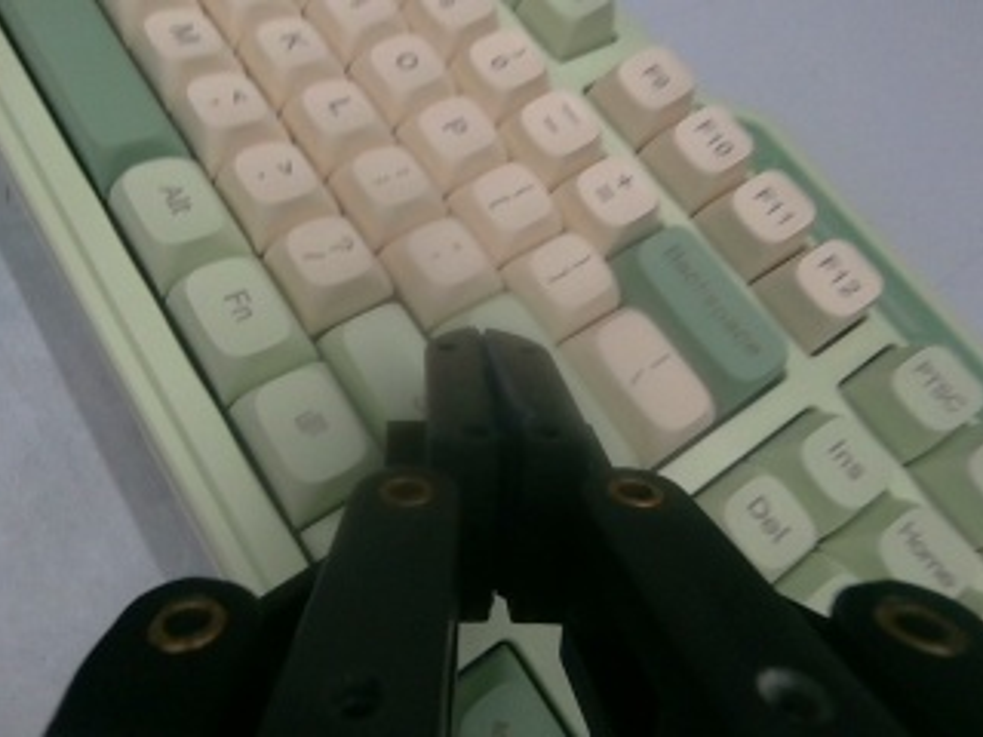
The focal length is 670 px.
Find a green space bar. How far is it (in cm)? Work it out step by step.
Pixel: (109, 112)
Endpoints: (49, 100), (127, 56)
Apparent size = √((127 − 49)² + (100 − 56)²) = 90 px
Physical size ≈ 1.7 cm
Distance from the camera = focal length × physical size ÷ apparent size = 670 × 1.7 ÷ 90 = 12.7 cm
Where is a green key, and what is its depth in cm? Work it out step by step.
Pixel: (677, 284)
Endpoints: (643, 247), (763, 387)
Apparent size = √((763 − 643)² + (387 − 247)²) = 184 px
Physical size ≈ 3.4 cm
Distance from the camera = focal length × physical size ÷ apparent size = 670 × 3.4 ÷ 184 = 12.4 cm
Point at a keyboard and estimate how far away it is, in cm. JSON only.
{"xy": [333, 176], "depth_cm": 12.7}
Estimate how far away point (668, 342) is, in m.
0.121
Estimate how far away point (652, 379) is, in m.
0.118
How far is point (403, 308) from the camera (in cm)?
12.2
